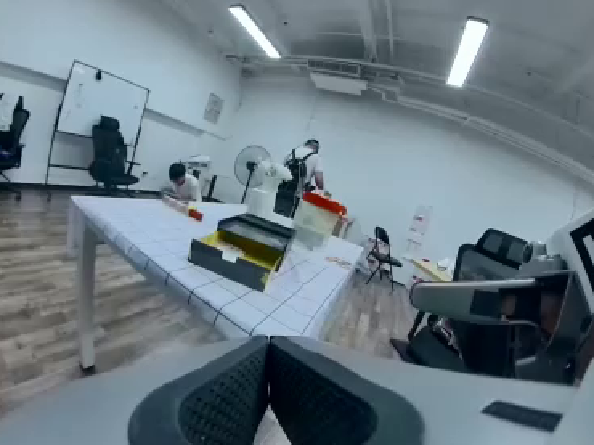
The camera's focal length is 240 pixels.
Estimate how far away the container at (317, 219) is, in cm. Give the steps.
Actual size: about 16.7 cm
Edges: (297, 212), (333, 230)
Size in pixels = sqrt((333 - 297)^2 + (230 - 212)^2) = 40 px
Distance = focal length * actual size / size in pixels = 240 * 16.7 / 40 = 100.2 cm
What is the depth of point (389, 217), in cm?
375.1
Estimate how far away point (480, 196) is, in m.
3.062
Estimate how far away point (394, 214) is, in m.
3.715
